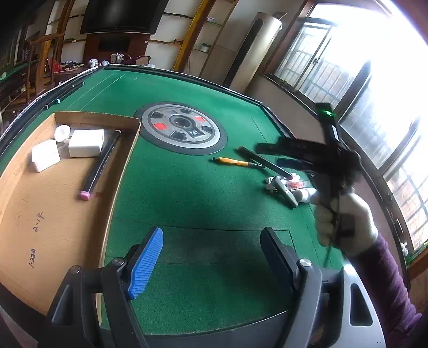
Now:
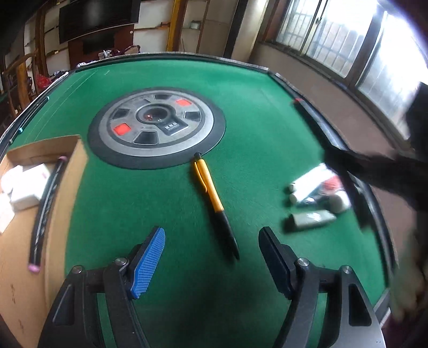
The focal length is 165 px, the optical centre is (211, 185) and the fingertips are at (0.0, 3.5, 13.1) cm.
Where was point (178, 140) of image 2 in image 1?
[198, 142]
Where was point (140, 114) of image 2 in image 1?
[171, 119]
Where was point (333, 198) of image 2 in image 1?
[296, 192]
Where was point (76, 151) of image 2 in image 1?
[138, 129]
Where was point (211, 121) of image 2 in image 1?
[218, 135]
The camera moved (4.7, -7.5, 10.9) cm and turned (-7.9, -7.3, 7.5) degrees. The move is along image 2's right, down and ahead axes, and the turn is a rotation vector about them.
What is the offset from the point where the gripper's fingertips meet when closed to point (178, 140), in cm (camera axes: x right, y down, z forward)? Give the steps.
In image 1: (198, 142)
Lens distortion: small
With the camera's turn undone = (198, 142) rotated by (7.9, 7.3, -7.5) degrees = (212, 118)
Parallax in x = 212 - 178 = 34 px
Pixels from centre = 212 - 211 = 1 px
Depth = (focal length * move right - pixels from centre * move ahead) / parallax = (165 * 4.7 - 1 * 10.9) / 34 = (775.5 - 10.9) / 34 = 764.6 / 34 = 22.5 cm
Right of the camera: about -4.7 cm
Down from the camera: about -6.3 cm
Offset = (right, down, depth) - fingertips = (-4.7, -6.3, 22.5) - (0.0, 3.5, 13.1) = (-4.7, -9.8, 9.4) cm
Between the fingers? no
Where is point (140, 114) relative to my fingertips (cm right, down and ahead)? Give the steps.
In image 1: (171, 119)
Lens distortion: too large to triangulate
Depth by eye: about 23.9 cm
Right of the camera: about -11.8 cm
Down from the camera: about -11.9 cm
Offset = (right, down, depth) - fingertips = (-11.8, -11.9, 23.9) - (0.0, 3.5, 13.1) = (-11.8, -15.4, 10.8) cm
Between the fingers? no
